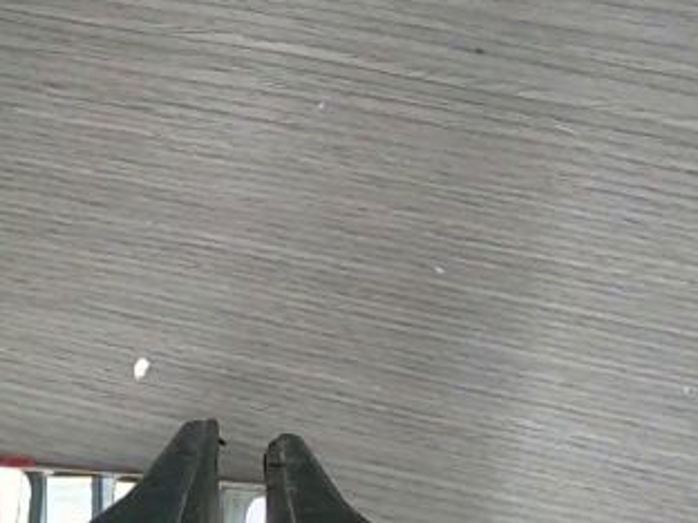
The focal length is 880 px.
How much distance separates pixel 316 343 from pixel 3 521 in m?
0.092

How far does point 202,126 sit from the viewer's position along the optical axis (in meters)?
0.235

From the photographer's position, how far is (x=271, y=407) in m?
0.226

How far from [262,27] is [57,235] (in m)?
0.078

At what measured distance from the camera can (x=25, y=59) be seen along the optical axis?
23.5 cm

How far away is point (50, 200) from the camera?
0.230 meters

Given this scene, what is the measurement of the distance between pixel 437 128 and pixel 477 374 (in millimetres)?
65

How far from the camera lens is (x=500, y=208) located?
0.236m

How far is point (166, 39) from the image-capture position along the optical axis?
237mm

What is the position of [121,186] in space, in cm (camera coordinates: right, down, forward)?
(-6.1, -2.0, 23.2)

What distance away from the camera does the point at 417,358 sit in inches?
9.04

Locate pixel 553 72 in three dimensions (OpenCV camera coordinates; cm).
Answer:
(5.3, -4.9, 24.1)

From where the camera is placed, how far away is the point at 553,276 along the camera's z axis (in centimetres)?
23.4

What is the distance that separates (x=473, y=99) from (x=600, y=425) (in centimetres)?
9.1

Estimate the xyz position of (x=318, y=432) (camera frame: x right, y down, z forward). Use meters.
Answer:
(-0.008, 0.045, 0.226)

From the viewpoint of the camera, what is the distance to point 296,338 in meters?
0.229

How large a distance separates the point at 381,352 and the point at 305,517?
131 millimetres

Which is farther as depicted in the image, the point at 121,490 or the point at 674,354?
the point at 674,354
